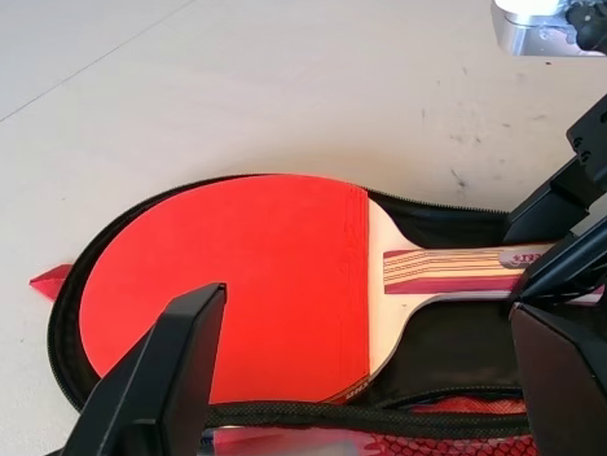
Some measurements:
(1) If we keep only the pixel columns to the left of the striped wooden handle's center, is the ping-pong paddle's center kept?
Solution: yes
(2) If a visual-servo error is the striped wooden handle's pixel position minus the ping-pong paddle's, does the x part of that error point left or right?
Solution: right
